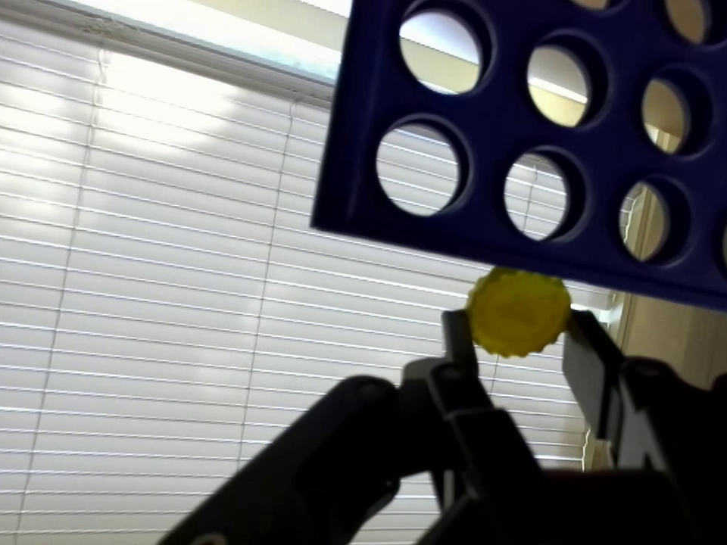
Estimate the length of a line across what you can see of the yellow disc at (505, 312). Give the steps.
Physical span ≈ 3.0 cm
Opposite edges: (466, 304), (565, 324)
Apparent span = √((565 - 466)² + (324 - 304)²) = 101 px
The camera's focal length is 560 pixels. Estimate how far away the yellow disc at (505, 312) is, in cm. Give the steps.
Distance = focal length × physical span / apparent span = 560 × 3.0 / 101 = 16.6 cm
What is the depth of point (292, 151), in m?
0.651
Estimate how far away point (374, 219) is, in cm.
14.2
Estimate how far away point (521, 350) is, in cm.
16.4
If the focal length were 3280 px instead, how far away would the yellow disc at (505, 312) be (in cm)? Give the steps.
Distance = focal length × physical span / apparent span = 3280 × 3.0 / 101 = 97.4 cm
